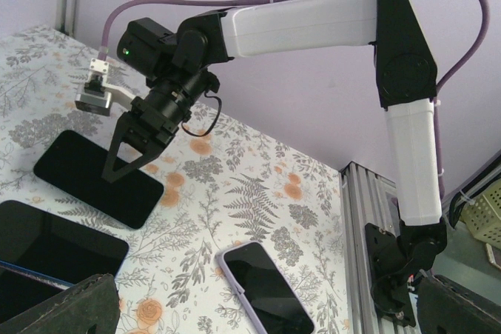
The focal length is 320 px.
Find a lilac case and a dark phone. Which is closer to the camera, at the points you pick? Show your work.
Lilac case: pixel (236, 286), depth ≈ 41.4 cm
Dark phone: pixel (22, 237), depth ≈ 34.0 cm
Comparison: 34.0 < 41.4
Answer: dark phone
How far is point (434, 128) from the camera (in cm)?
38.7
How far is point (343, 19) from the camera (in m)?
0.348
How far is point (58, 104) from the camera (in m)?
0.509
